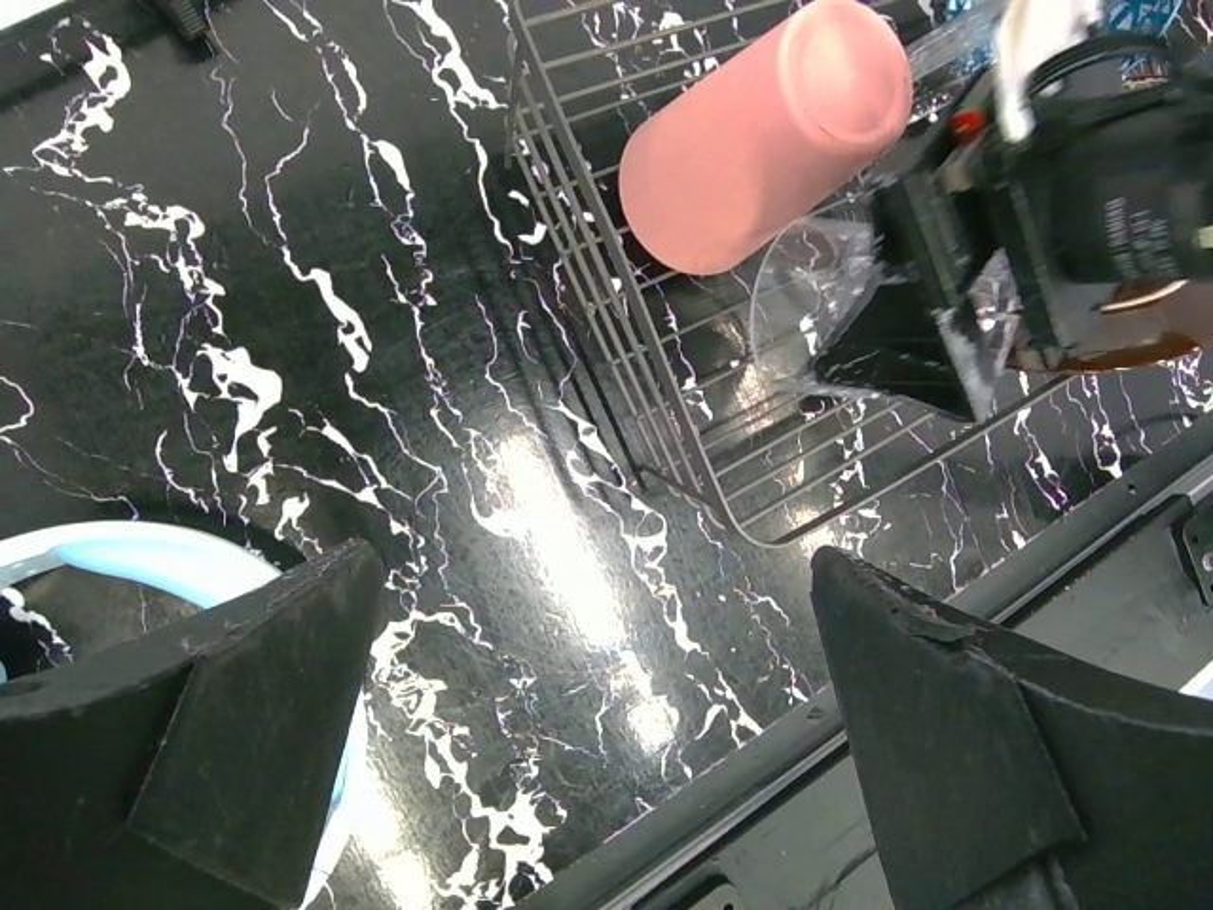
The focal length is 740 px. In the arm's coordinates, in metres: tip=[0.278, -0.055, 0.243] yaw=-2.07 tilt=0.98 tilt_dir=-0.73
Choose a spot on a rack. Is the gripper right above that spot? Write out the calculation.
Rack: at (781, 463)
Going straight down, the gripper lands at: (452, 531)
Error right in the picture: about 0.188 m
Error up in the picture: about 0.042 m
Picture right, in the arm's axes = (cos(yaw), sin(yaw)) = (cos(-2.07), sin(-2.07)) = (-0.479, -0.878)
Picture up, in the arm's axes = (-sin(yaw), cos(yaw)) = (0.878, -0.479)
Move = error right * picture right + error up * picture up = 0.188 * (-0.479, -0.878) + 0.042 * (0.878, -0.479) = (-0.053, -0.185) m
Target = tip + move = (0.278, -0.055) + (-0.053, -0.185) = (0.225, -0.240) m
Length of the move = sqrt((-0.053)^2 + (-0.185)^2) = 0.192 m
Lined up (within 0.02 m)? 0.192 >= 0.02, so no
